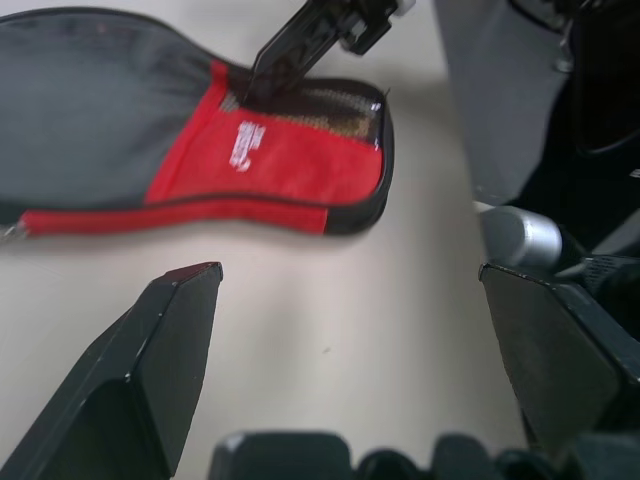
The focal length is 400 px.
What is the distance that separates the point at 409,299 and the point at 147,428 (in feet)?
0.503

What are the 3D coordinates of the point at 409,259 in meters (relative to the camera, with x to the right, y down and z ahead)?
(0.049, 0.009, 0.214)

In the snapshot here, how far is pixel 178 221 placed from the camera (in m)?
0.196

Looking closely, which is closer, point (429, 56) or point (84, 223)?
point (84, 223)

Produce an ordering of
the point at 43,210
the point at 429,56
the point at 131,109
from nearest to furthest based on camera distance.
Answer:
the point at 43,210 → the point at 131,109 → the point at 429,56

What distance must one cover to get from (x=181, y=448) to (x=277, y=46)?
8.85 inches

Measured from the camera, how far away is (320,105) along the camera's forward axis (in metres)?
0.244

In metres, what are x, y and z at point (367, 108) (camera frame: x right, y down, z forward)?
(0.030, -0.084, 0.244)

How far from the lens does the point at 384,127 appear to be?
0.765ft

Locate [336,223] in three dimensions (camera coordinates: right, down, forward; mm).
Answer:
(9, -10, 202)

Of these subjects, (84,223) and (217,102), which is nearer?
(84,223)

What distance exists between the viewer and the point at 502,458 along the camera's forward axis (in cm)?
5.5

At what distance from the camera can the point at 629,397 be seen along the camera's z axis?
0.188 feet

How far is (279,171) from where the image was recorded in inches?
8.12

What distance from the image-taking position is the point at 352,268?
20.1cm

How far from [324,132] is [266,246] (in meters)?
0.076

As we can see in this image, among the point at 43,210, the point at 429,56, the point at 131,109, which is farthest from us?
the point at 429,56

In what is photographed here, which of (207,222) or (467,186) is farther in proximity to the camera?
(467,186)

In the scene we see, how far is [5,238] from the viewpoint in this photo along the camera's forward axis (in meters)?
0.181

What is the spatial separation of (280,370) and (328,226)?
7.6 cm

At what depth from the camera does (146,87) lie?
0.246 meters

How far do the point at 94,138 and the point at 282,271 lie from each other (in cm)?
13.1
